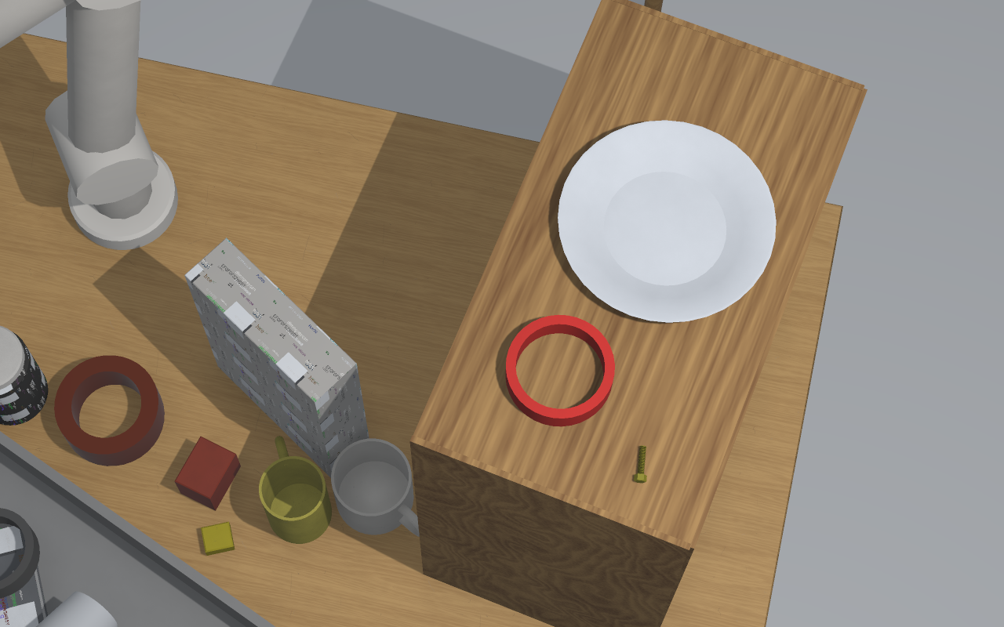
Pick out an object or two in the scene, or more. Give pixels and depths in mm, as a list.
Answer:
- plate [667, 221]: 1845 mm
- mug [374, 487]: 2293 mm

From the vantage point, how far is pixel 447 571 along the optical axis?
220.3cm

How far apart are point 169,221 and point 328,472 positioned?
35.3cm

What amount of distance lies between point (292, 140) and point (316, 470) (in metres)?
0.440

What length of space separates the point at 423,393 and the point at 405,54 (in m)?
1.183

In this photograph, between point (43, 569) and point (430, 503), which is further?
point (43, 569)

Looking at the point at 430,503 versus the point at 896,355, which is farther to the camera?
the point at 896,355

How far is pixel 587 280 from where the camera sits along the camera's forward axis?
1.805 m

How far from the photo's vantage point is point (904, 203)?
332.1 cm

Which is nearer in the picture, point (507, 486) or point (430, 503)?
point (507, 486)

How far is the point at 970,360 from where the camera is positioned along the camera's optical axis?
3.234 m

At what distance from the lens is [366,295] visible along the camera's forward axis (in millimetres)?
2373

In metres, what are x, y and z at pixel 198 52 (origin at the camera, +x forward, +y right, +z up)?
(3.395, -0.493, 0.426)

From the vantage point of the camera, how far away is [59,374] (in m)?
2.337

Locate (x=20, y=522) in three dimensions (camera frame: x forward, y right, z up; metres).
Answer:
(2.211, -0.510, -0.221)

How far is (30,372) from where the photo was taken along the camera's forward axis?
2236 mm

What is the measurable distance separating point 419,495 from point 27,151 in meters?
0.767

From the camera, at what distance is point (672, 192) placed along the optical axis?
1.854 meters
